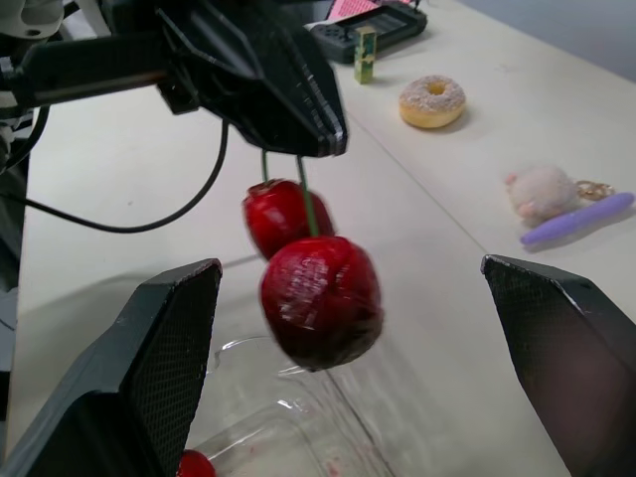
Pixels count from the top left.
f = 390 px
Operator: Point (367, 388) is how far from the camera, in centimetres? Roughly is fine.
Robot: 27
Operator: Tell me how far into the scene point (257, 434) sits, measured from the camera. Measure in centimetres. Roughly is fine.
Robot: 25
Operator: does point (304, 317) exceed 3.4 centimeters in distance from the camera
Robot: yes
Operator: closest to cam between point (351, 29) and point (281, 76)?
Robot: point (281, 76)
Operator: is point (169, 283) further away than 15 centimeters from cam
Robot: no
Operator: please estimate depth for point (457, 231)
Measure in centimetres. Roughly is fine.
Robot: 36
